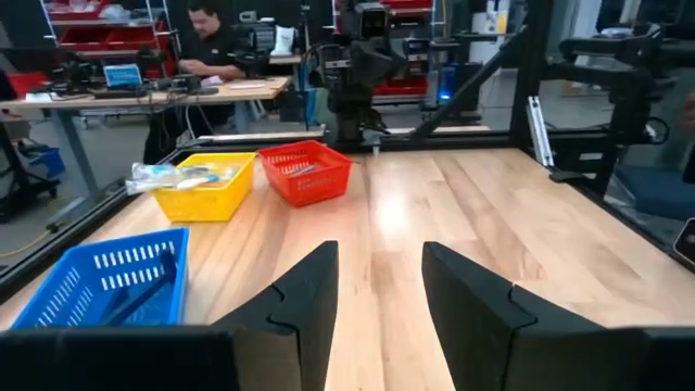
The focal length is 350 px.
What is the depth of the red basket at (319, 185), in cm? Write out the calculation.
Real span ≈ 13.7 cm
Opposite edges: (269, 180), (351, 164)
Span in pixels = √((351 − 269)² + (180 − 164)²) = 84 px
Depth = focal length × real span ÷ span in pixels = 350 × 13.7 ÷ 84 = 57.1 cm
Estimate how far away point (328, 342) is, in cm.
8.9
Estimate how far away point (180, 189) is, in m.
0.468
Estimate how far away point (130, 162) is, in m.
3.152
